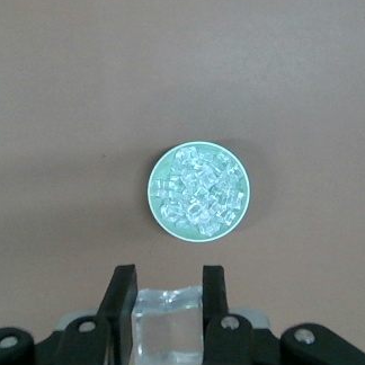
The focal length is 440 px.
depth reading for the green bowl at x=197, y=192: 58.3 centimetres
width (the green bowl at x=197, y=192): 13.5 centimetres
